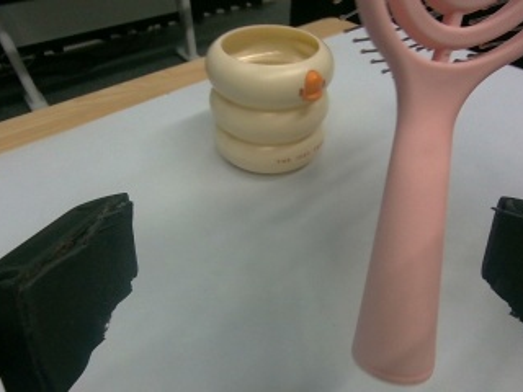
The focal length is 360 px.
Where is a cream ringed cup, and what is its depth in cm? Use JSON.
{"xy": [270, 98], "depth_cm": 25.9}
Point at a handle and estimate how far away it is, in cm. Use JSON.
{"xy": [412, 245], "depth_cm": 11.9}
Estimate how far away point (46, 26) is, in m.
1.406
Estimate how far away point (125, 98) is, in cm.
42.9
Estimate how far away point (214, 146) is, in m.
0.346
